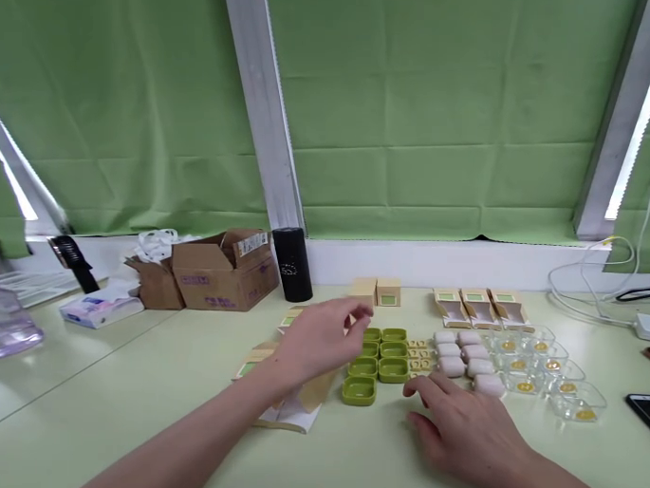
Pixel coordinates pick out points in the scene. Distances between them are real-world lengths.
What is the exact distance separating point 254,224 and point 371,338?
20.34 inches

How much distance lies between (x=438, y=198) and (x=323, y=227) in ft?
1.07

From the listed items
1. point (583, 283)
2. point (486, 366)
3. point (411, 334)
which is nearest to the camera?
point (486, 366)

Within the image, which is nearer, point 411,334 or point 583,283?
point 411,334

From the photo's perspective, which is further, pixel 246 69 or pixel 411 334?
pixel 246 69

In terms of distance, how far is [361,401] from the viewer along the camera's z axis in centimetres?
38.8

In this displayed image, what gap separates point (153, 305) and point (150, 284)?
0.07 metres

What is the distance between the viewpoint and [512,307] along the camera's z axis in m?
0.55

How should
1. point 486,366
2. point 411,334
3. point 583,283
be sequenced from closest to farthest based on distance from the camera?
point 486,366
point 411,334
point 583,283

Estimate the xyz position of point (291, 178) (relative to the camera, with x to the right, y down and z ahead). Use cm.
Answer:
(-7.9, -21.6, 78.9)

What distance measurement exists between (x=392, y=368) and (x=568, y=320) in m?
0.41

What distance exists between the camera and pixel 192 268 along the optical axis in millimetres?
674

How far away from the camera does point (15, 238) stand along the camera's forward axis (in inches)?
41.68

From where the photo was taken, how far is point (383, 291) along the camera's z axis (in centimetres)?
64.2

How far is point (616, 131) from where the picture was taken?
0.55 m

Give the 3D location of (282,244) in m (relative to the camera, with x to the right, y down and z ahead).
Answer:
(-0.087, 0.002, 0.672)

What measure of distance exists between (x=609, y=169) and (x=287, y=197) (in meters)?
0.75

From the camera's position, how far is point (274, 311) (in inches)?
26.86

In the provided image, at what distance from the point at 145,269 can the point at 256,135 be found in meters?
0.47

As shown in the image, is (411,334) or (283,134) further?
(283,134)

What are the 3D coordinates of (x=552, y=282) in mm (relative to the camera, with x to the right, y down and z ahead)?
(536, 121, 643)

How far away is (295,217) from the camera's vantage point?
0.83 metres

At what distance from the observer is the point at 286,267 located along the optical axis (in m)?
0.69
